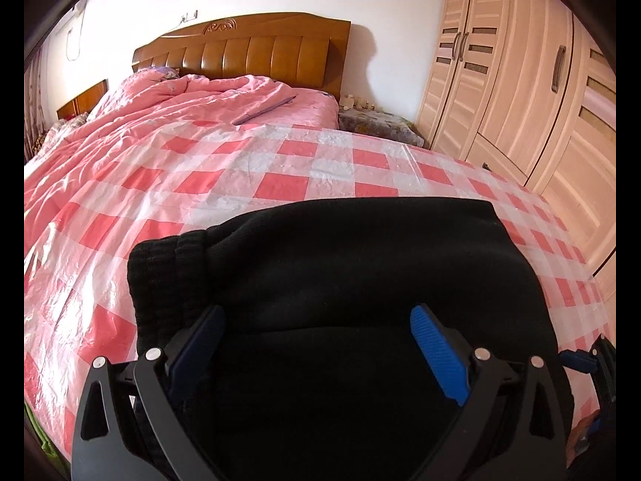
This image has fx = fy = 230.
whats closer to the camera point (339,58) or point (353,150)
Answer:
point (353,150)
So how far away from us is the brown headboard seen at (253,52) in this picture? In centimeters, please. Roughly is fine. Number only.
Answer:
104
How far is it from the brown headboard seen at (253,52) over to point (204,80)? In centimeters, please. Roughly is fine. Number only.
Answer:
42
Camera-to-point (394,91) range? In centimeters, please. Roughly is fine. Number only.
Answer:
133
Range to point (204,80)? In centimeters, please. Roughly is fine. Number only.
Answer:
90
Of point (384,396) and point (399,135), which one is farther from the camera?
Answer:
point (399,135)
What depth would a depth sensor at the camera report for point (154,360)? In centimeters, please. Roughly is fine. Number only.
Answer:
5
